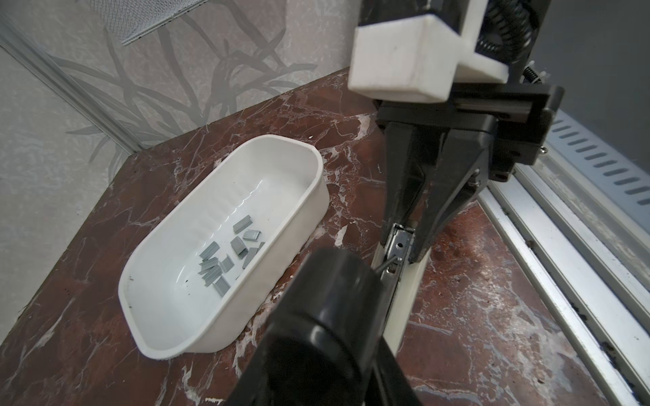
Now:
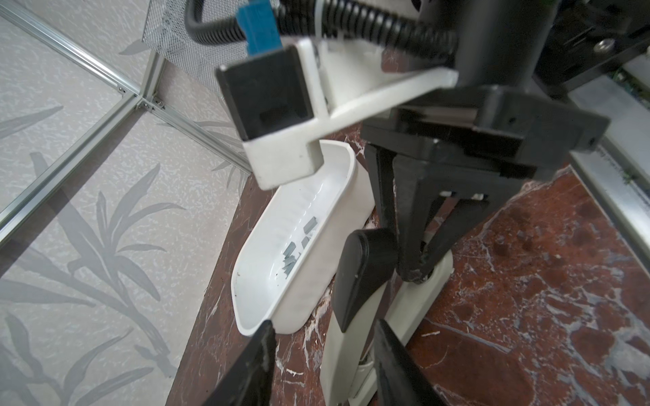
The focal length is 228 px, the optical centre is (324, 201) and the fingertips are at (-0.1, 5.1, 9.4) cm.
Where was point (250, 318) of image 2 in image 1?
[158, 336]
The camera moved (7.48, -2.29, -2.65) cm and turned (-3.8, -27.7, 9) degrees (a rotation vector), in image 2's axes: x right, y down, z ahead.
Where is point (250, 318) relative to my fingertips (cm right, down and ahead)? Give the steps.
In image 1: (158, 336)
Lens distortion: small
Corrected for the turn = (158, 336) rotated by (3.8, 27.7, -9) degrees = (309, 308)
Parallax in x = 309 - 250 = 59 px
Pixels from centre = 309 - 324 = -15 px
Depth = (focal length × move right - pixels from centre × move ahead) / parallax = (228 × 7.48 - (-15) × (-2.65)) / 59 = (1705.44 - 39.75) / 59 = 1665.69 / 59 = 28.2 cm
Right of the camera ≈ -9.2 cm
Down from the camera ≈ 13.6 cm
Offset = (right, down, depth) - fingertips = (-9.2, 13.6, 28.2) - (-0.1, 5.1, 9.4) = (-9.1, 8.5, 18.8) cm
Is that point where the fingertips would close? no
